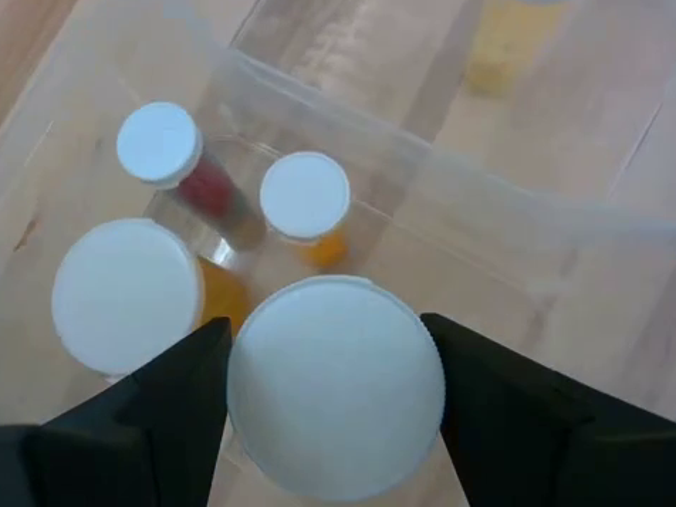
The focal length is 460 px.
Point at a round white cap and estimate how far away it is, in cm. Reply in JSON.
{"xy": [307, 196], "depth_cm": 13.3}
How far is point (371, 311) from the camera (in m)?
0.091
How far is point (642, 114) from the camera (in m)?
0.187
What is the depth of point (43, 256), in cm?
21.9
